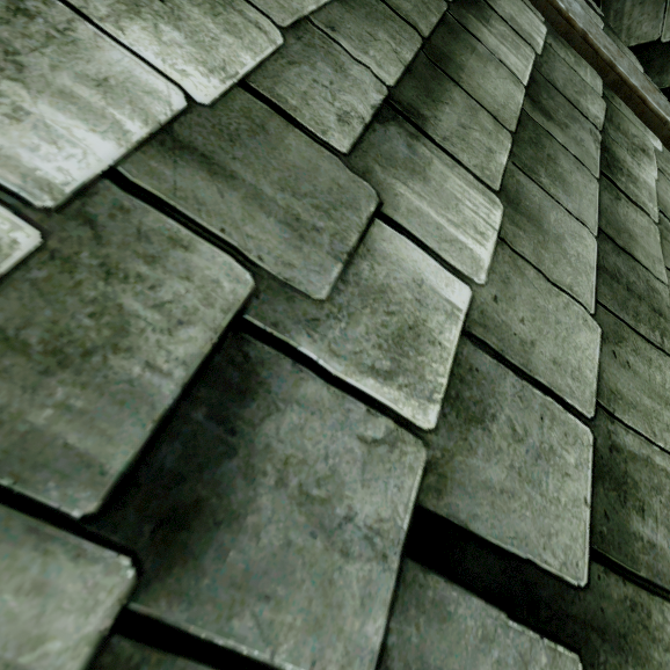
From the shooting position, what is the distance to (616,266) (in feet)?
8.02

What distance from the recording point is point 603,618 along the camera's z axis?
4.39ft

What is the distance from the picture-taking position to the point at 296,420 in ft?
3.63

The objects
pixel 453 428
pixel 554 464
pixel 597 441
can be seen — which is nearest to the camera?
pixel 453 428

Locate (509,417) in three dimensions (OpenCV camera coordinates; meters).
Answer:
(0.72, 0.34, 1.50)

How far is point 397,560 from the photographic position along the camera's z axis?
108cm

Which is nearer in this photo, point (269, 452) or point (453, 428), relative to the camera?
point (269, 452)

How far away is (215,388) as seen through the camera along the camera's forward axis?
1045mm

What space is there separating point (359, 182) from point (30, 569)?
1587 mm

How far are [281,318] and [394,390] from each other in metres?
0.47

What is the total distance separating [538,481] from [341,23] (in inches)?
94.9

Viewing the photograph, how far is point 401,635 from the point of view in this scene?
101 centimetres

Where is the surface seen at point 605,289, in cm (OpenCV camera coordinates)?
(168, -28, 227)

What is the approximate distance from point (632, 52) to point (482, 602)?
6.64 metres

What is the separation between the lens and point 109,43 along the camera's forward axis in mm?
1302

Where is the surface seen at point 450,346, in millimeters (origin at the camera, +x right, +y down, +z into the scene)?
(471, 47, 1502)

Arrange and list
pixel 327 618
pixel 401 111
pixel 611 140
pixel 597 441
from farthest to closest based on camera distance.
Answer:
pixel 611 140, pixel 401 111, pixel 597 441, pixel 327 618

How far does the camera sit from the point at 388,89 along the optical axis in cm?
197

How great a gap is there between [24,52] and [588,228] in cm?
288

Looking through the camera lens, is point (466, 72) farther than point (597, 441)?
Yes

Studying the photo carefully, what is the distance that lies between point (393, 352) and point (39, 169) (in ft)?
3.87

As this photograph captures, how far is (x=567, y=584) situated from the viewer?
1319 millimetres

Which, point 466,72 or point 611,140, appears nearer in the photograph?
point 466,72
